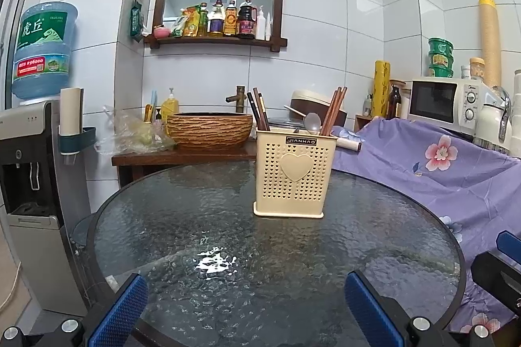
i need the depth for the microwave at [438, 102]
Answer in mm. Estimated at 810mm.
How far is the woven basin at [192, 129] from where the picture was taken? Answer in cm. The depth is 91.6cm.
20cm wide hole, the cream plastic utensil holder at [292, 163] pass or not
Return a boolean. True
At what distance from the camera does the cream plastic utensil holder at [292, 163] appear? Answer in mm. 415mm.
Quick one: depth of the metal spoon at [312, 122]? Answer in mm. That's 446mm.
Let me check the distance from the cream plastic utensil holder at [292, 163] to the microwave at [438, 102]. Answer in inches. Roughly 38.6in in a straight line.
